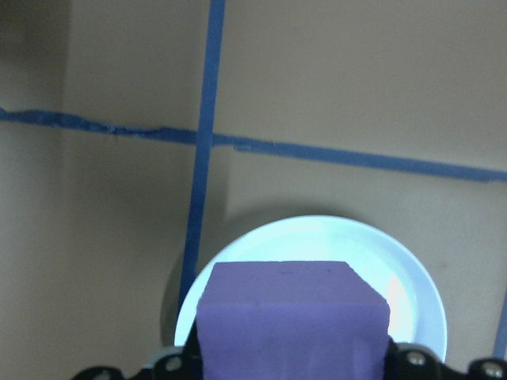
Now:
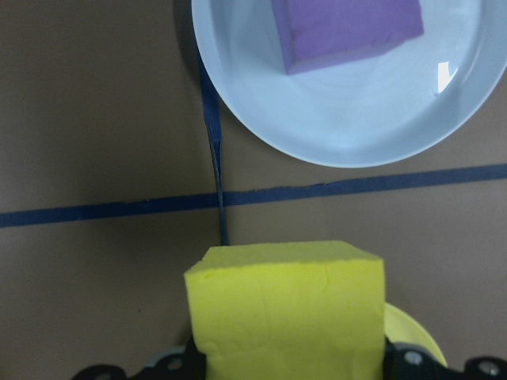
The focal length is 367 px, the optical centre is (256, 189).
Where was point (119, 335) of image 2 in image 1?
out of view
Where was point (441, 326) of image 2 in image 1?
out of view
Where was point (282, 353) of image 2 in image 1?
out of view
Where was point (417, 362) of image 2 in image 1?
on the gripper
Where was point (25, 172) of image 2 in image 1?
out of view
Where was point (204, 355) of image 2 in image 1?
on the gripper
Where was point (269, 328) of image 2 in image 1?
out of view
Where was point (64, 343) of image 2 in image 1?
out of view
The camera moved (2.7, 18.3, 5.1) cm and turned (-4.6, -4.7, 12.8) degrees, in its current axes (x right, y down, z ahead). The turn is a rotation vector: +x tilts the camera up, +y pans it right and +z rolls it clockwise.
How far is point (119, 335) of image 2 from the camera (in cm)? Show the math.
Match in image 1: out of view, so can't triangulate
Estimated depth ~ 26.5 cm
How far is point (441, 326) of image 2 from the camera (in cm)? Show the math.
Match in image 1: out of view, so can't triangulate
Estimated depth ~ 26.4 cm
